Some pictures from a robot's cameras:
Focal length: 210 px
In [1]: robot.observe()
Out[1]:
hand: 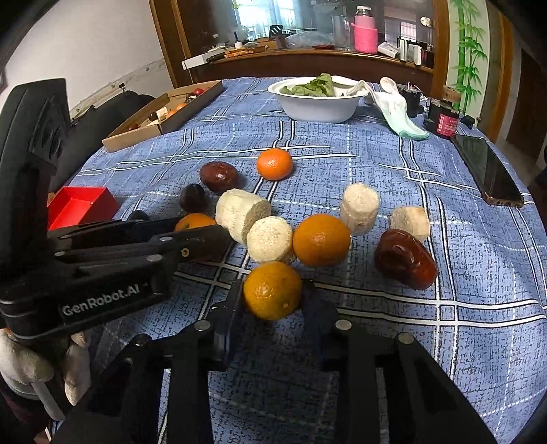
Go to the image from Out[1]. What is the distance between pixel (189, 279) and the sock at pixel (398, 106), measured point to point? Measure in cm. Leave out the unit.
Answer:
34.2
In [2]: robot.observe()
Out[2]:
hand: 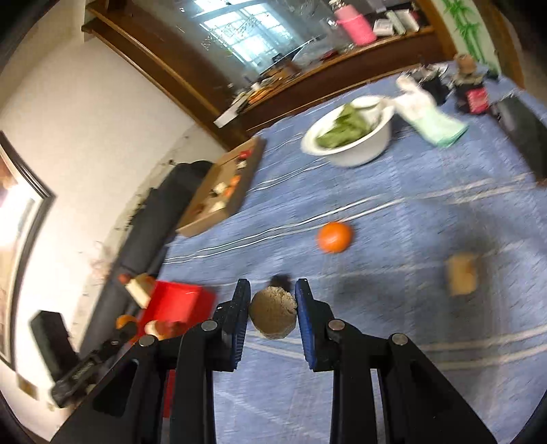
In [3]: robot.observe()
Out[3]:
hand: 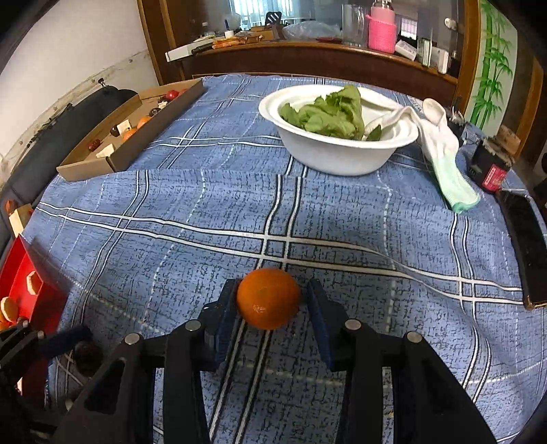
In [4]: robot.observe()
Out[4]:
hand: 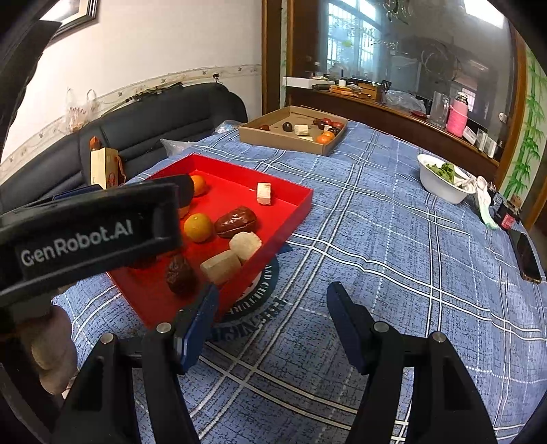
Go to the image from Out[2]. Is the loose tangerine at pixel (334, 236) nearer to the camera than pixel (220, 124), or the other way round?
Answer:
loose tangerine at pixel (334, 236)
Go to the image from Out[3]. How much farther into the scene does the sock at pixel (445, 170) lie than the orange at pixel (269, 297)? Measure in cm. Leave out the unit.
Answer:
4.7
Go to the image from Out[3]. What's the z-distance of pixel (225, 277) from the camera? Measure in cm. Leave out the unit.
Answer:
13.1
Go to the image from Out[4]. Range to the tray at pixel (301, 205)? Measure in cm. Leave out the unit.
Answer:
23.8
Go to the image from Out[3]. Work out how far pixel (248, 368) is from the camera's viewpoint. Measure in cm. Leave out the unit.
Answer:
9.8
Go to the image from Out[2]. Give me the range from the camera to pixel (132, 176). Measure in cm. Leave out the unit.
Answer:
122.7
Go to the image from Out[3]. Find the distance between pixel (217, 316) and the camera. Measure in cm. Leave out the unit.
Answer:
8.3
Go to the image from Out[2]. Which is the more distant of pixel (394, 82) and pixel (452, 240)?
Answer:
pixel (394, 82)
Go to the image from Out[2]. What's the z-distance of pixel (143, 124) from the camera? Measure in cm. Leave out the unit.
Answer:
121.8
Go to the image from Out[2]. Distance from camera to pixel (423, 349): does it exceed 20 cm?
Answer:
no
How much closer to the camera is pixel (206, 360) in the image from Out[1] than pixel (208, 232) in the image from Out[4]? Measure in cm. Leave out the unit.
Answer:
15.8
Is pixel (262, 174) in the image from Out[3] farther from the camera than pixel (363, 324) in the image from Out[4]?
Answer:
yes
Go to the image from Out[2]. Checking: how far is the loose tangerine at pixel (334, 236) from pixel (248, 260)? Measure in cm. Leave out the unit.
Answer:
15.0
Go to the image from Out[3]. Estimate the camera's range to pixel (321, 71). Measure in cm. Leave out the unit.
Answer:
46.6
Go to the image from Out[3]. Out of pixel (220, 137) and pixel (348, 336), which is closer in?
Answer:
pixel (348, 336)
